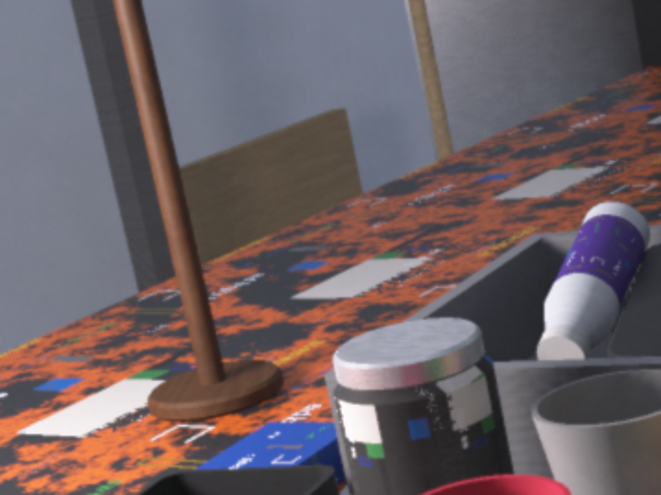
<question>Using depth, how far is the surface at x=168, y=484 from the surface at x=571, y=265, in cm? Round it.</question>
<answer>It comes to 30 cm.</answer>
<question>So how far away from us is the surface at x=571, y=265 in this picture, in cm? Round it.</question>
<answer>About 115 cm from the camera.</answer>
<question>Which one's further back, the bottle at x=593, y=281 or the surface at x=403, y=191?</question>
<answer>The surface at x=403, y=191 is the more distant one.</answer>
